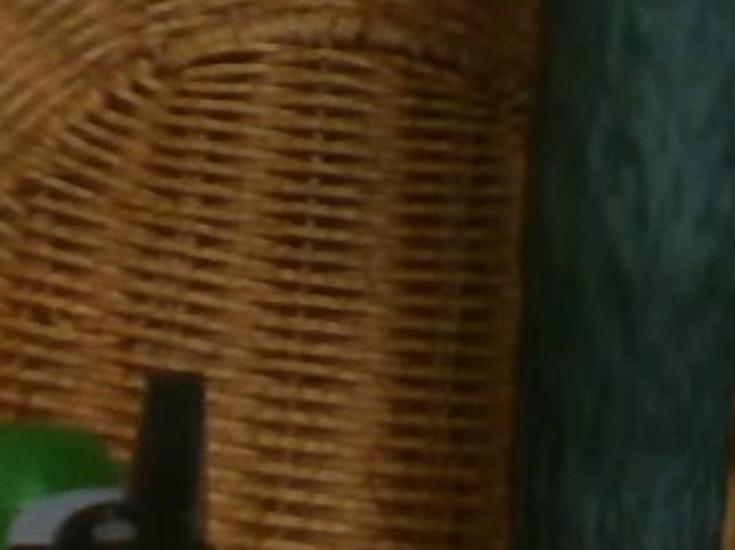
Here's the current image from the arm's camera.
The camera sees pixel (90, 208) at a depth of 34.5cm.
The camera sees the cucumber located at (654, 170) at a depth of 23.9cm.
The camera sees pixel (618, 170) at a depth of 24.0cm.
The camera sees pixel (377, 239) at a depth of 33.3cm.
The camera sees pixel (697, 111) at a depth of 23.8cm.
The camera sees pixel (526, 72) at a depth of 33.7cm.
